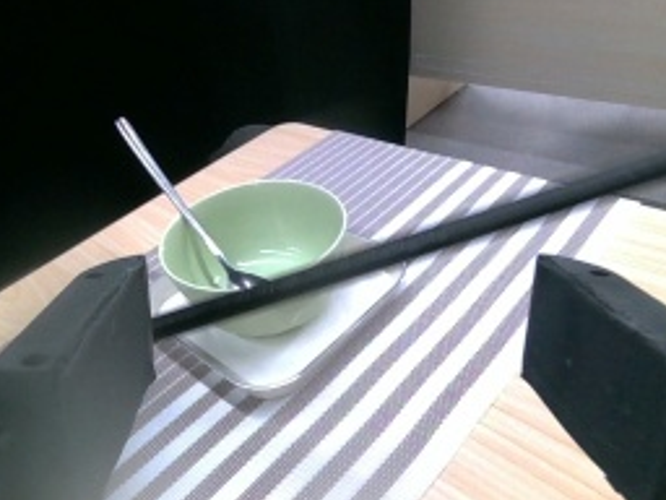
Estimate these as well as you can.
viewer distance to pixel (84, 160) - 119.3 centimetres.
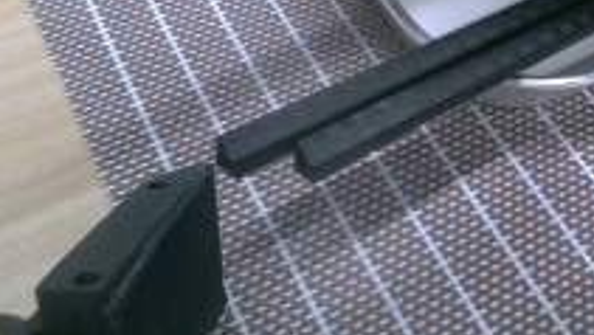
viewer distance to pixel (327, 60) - 13.9 centimetres.
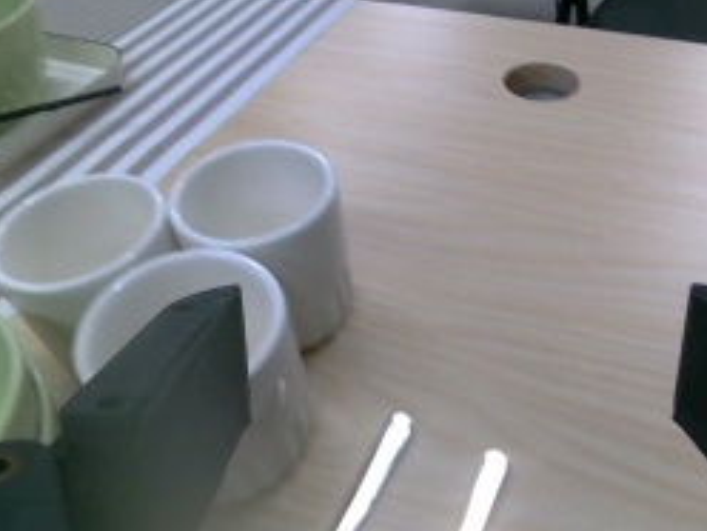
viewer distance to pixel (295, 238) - 21.9 centimetres.
